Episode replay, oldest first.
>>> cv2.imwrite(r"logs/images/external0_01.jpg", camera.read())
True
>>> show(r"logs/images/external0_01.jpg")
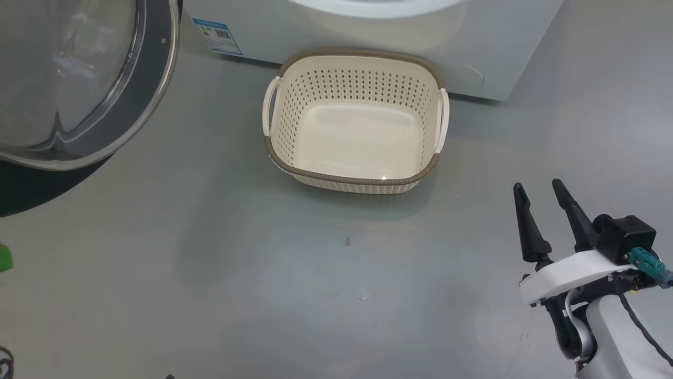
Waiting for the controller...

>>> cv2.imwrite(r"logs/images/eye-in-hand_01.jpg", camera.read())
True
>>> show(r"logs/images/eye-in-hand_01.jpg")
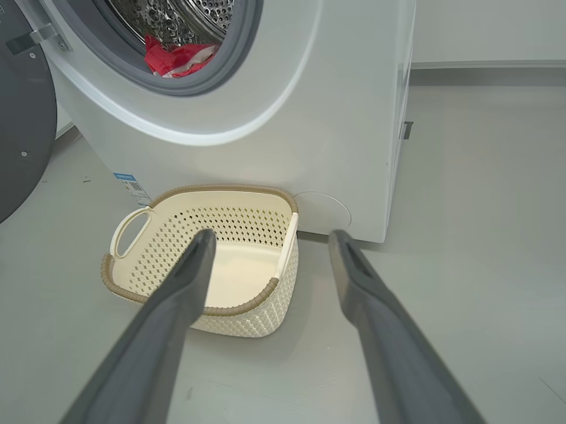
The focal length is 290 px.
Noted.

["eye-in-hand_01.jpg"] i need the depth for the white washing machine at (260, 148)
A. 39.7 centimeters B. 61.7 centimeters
A.
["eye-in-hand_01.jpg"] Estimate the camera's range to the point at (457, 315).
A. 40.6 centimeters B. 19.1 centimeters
A.
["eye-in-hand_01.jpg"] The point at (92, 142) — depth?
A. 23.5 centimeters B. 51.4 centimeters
B.
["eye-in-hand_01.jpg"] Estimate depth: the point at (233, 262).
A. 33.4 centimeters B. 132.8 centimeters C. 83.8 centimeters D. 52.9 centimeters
D.
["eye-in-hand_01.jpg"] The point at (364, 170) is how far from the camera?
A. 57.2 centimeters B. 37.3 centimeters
B.
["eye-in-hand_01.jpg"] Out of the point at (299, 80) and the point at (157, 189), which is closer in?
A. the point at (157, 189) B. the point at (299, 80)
B.
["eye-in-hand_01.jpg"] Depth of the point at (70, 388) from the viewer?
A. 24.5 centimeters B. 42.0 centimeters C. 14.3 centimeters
B.
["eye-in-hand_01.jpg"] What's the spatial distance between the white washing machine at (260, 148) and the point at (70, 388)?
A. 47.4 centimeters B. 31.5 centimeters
A.
